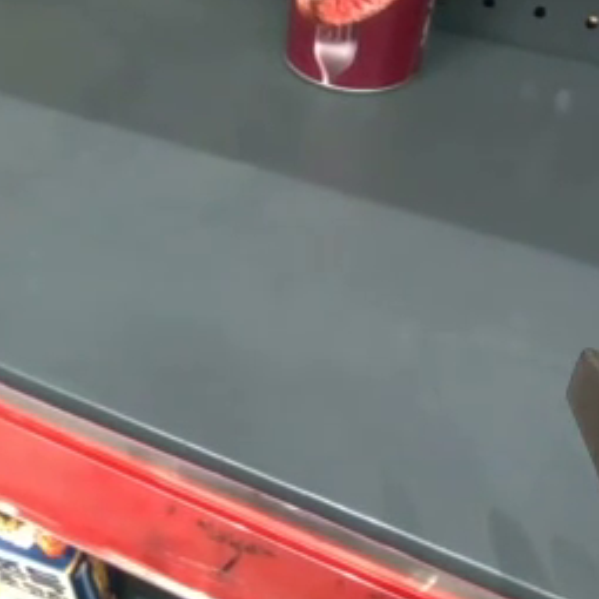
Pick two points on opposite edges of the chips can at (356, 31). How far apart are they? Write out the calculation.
True span ≈ 6.5 cm
Endpoints: (287, 31), (428, 31)
Span in the image = 428 − 287 = 141 px
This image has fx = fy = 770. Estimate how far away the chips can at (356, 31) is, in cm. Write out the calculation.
Distance = focal length × true span ÷ span in the image = 770 × 6.5 ÷ 141 = 35.5 cm
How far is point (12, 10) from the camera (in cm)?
39.9
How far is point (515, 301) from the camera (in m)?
0.280
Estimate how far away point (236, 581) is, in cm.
22.8
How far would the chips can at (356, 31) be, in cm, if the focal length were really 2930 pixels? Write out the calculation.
Distance = focal length × true span ÷ span in the image = 2930 × 6.5 ÷ 141 = 135.1 cm
